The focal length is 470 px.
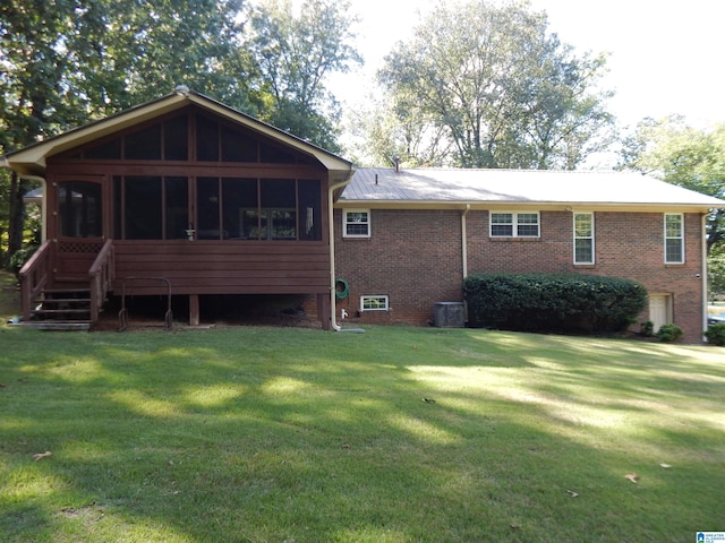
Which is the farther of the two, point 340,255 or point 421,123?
point 421,123

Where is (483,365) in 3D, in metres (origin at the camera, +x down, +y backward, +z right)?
(1.59, -7.89, 2.03)

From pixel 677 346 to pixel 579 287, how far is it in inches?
118

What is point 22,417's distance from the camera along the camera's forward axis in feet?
14.2

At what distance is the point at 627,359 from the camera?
31.9 ft

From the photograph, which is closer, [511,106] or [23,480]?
[23,480]

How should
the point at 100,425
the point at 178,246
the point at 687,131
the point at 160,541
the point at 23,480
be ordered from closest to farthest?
the point at 160,541 < the point at 23,480 < the point at 100,425 < the point at 178,246 < the point at 687,131

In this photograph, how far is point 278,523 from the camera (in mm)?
2760

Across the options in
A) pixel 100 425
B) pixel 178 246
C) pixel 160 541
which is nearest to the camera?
pixel 160 541

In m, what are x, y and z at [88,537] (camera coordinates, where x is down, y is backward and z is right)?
(1.45, -2.54, -1.48)

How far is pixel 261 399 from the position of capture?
5246 mm

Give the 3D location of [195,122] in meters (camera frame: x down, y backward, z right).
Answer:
(-3.35, -10.55, -3.76)

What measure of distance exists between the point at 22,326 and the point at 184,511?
794 cm

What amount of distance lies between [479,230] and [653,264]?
20.7 ft

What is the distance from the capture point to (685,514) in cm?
312

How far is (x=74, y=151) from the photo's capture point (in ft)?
33.1

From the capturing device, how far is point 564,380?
7.01 meters

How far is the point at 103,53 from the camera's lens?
16719 mm

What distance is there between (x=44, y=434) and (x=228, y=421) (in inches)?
58.5

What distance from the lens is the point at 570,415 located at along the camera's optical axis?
5.17 meters

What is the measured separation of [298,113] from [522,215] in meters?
14.2

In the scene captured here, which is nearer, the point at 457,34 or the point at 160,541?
the point at 160,541

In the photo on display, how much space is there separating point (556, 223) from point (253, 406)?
13.5 metres
